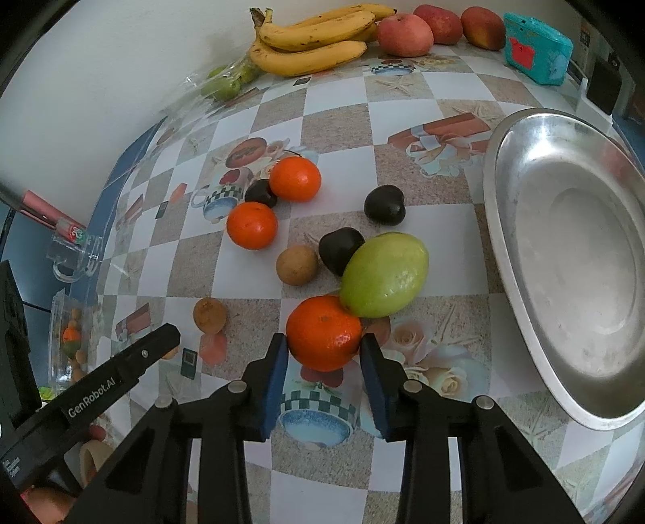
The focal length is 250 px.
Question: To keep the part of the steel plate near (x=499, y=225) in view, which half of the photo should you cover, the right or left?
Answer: Left

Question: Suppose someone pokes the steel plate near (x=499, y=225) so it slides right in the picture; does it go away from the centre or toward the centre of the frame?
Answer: Away from the centre

